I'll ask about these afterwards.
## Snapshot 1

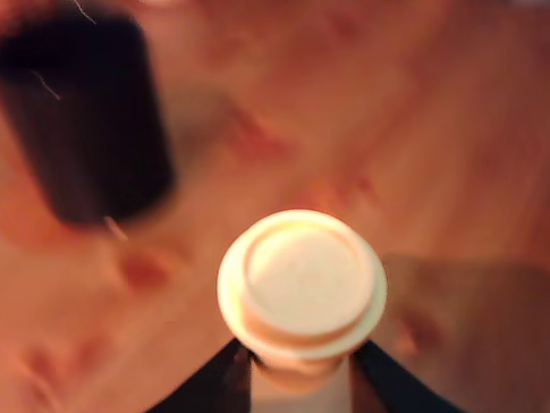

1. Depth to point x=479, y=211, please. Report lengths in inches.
12.6 inches
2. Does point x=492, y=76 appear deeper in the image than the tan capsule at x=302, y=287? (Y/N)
Y
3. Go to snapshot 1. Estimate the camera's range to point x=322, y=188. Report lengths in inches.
13.2 inches
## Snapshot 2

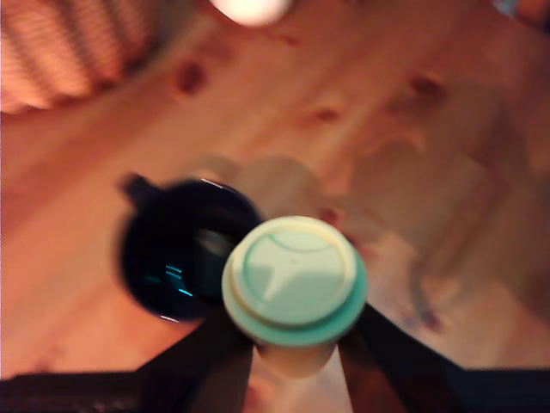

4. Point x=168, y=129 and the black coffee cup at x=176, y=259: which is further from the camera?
point x=168, y=129
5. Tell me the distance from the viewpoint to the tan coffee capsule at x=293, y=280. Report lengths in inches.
3.4 inches
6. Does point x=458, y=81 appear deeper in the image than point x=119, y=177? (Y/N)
Y
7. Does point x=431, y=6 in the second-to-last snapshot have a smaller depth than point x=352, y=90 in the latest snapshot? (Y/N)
N
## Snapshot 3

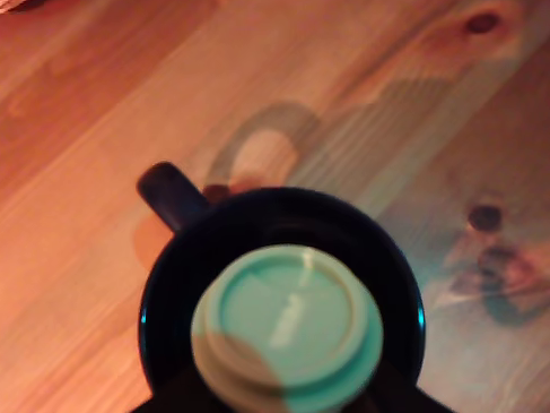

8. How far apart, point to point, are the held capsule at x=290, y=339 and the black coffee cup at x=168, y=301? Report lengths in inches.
3.0 inches
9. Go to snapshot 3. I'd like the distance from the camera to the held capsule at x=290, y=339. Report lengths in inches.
3.4 inches
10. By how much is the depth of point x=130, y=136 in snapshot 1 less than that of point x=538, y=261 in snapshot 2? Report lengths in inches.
1.7 inches
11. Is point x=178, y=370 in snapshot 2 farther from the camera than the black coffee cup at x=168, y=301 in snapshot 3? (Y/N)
N
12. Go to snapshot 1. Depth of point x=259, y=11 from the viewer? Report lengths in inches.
20.6 inches
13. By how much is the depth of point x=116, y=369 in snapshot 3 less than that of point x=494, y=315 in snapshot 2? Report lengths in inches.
2.5 inches
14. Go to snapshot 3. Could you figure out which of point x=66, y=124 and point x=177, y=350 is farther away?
point x=66, y=124
